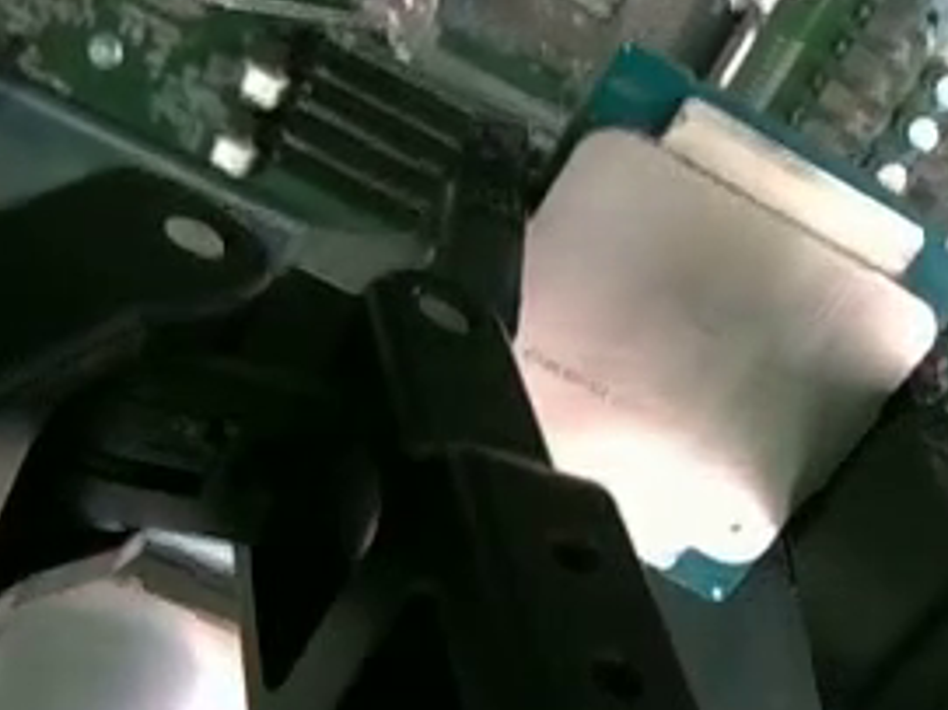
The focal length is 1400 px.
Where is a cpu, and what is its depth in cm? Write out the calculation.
Location: (729, 337)
Edges: (526, 240), (860, 438)
Apparent size = √((860 − 526)² + (438 − 240)²) = 388 px
Actual size ≈ 4.2 cm
Depth = focal length × actual size ÷ apparent size = 1400 × 4.2 ÷ 388 = 15.2 cm
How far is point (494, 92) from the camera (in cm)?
35.2
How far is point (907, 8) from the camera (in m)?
0.341
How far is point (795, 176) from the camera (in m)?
0.135
